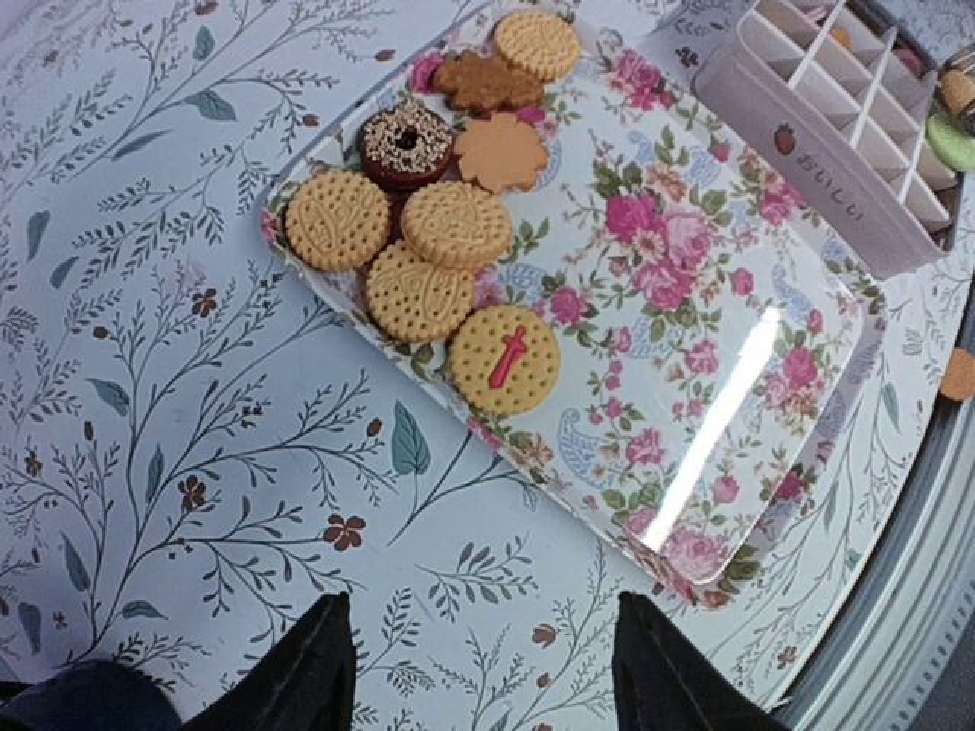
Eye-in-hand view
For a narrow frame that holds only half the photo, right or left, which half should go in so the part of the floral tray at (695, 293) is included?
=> Right.
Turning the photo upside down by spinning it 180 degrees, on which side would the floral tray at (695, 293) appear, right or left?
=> Left.
